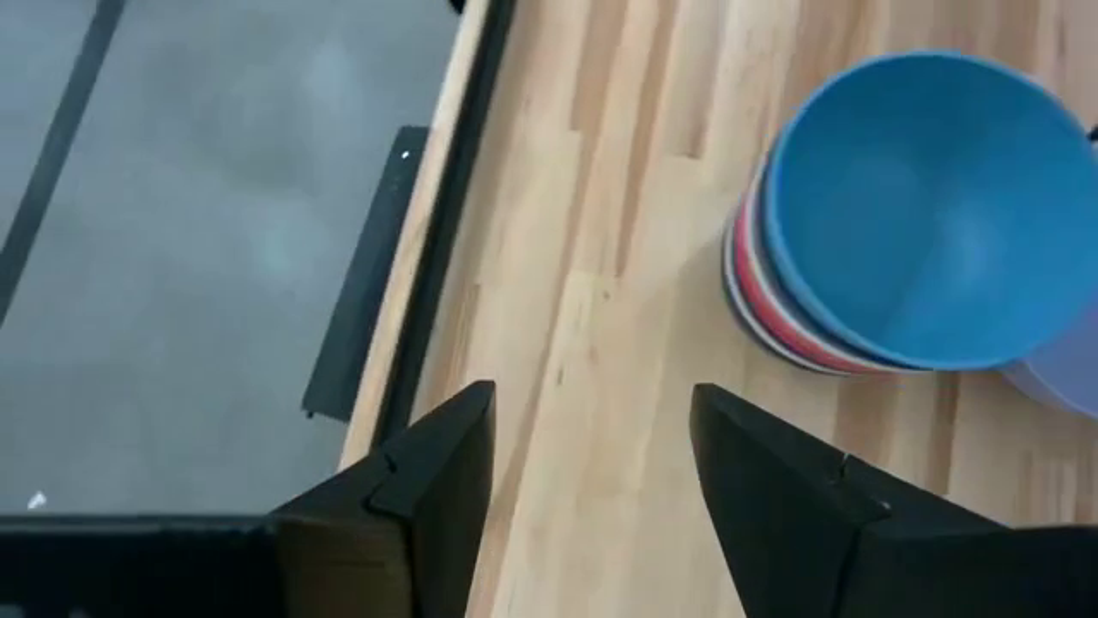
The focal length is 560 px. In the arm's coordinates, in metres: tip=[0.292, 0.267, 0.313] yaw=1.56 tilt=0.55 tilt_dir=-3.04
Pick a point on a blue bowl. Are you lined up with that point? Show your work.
Blue bowl: at (932, 213)
Going straight down, the gripper lands at: (597, 421)
Gap right in the picture ≈ 0.188 m
Gap up in the picture ≈ 0.113 m
Picture right, in the arm's axes = (cos(yaw), sin(yaw)) = (cos(1.56), sin(1.56)) = (0.011, 1.000)
Picture up, in the arm's axes = (-sin(yaw), cos(yaw)) = (-1.000, 0.011)
Move = gap right × picture right + gap up × picture up = 0.188 × (0.011, 1.000) + 0.113 × (-1.000, 0.011) = (-0.111, 0.189) m
Goal = tip + move = (0.292, 0.267) + (-0.111, 0.189) = (0.181, 0.456) m
Distance to move = √((-0.111)² + 0.189²) = 0.219 m
Lined up (within 0.02 m)? 0.219 ≥ 0.02, so no
